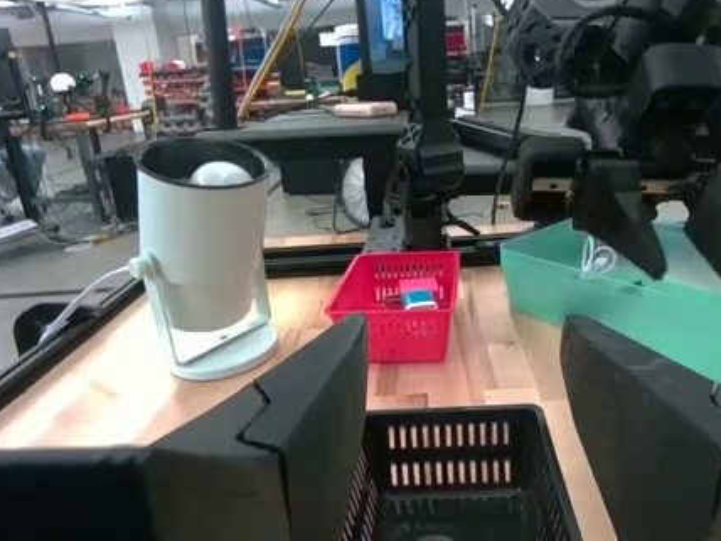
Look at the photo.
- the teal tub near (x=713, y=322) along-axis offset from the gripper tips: 0.269 metres
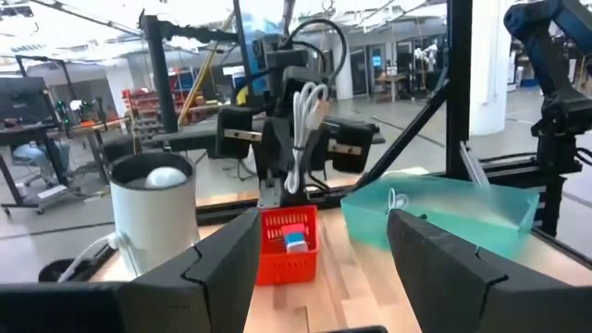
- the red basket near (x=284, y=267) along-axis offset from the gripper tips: 0.244 metres
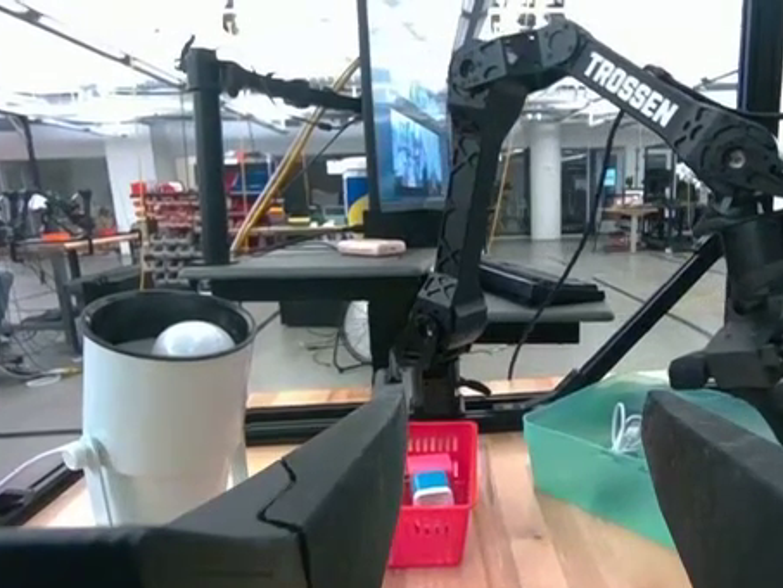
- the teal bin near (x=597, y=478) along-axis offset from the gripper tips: 0.283 metres
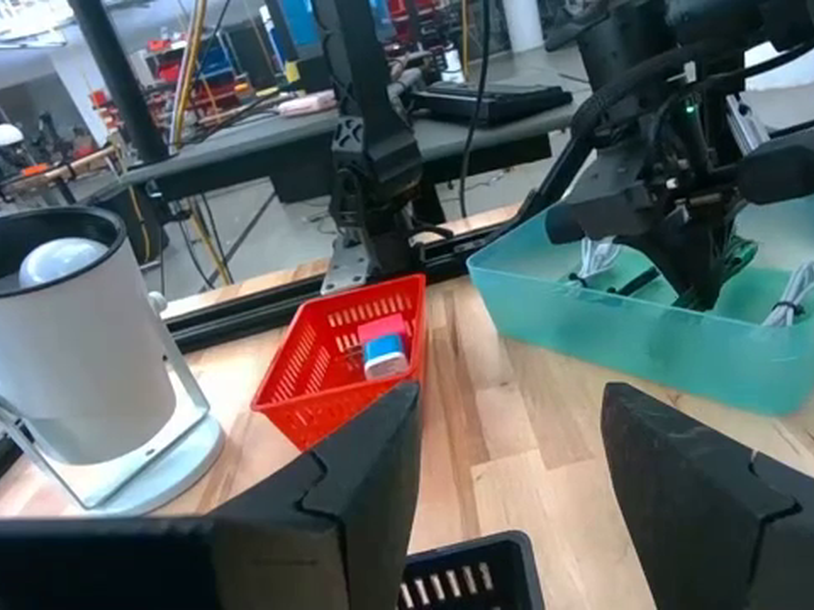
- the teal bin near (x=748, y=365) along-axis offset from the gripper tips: 0.177 metres
